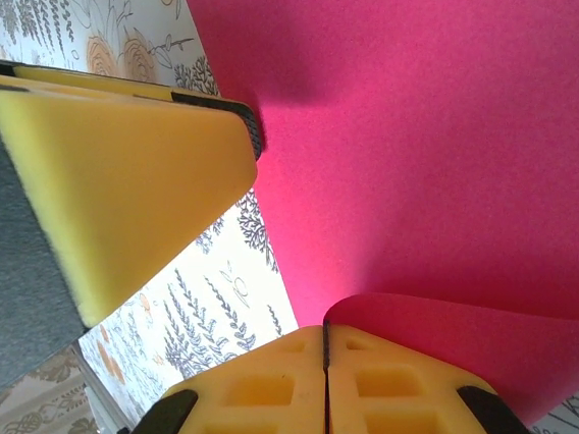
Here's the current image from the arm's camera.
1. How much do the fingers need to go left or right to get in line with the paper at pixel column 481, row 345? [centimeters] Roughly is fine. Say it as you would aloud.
Three centimetres to the right.
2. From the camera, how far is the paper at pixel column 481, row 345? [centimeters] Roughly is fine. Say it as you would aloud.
Seven centimetres.
